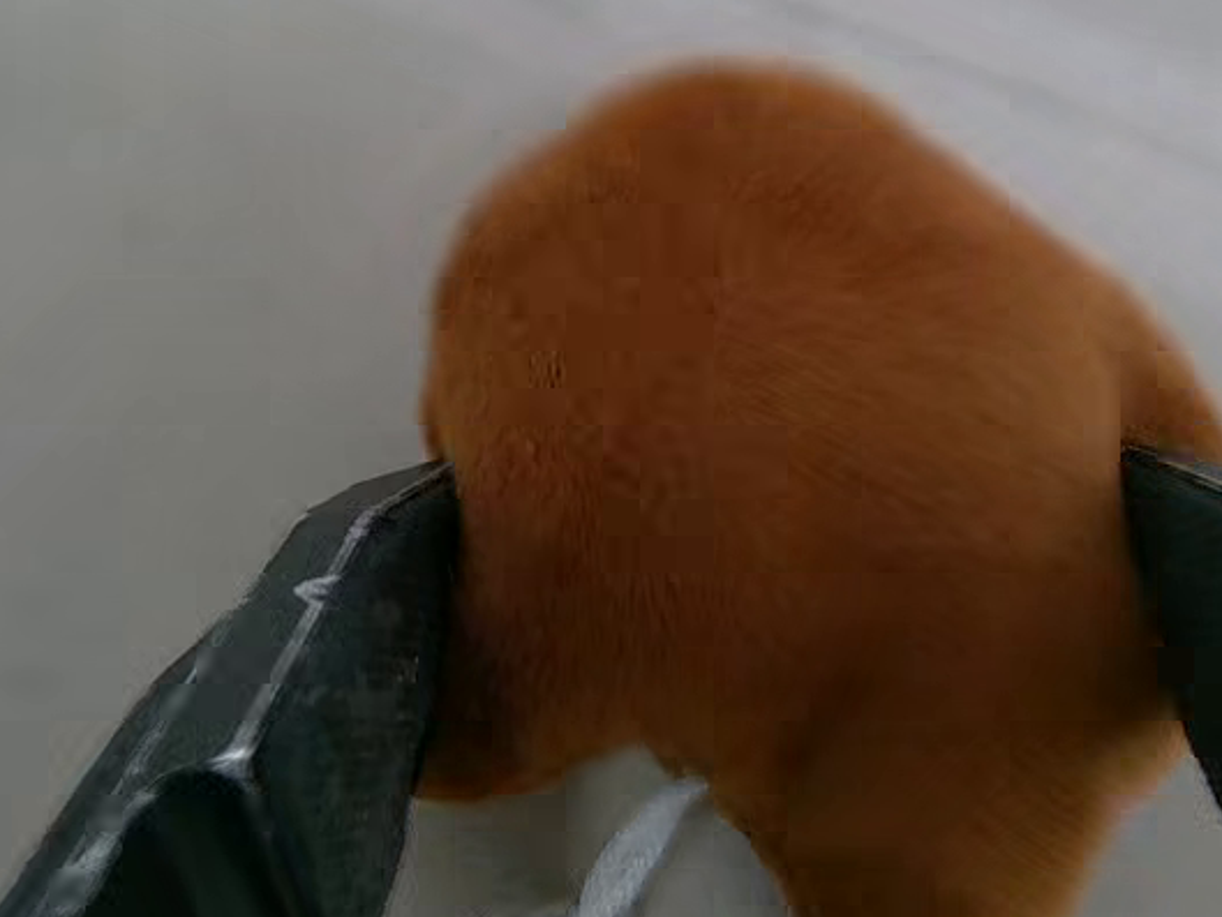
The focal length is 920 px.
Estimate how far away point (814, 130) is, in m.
0.099
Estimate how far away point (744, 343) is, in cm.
8.8
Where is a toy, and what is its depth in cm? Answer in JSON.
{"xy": [784, 504], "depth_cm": 8.3}
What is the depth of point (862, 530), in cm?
8.3
